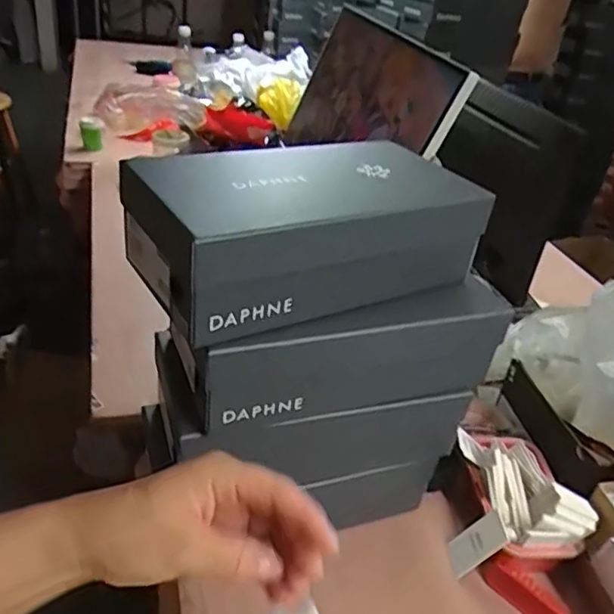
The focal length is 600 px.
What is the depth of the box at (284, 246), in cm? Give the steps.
Edge pixels: (125, 253), (488, 222)
Physical size ≈ 33.9 cm
Size in the image = sqrt((488 - 125)^2 + (253 - 222)^2) = 364 px
Depth = focal length * physical size / size in the image = 600 * 33.9 / 364 = 55.9 cm
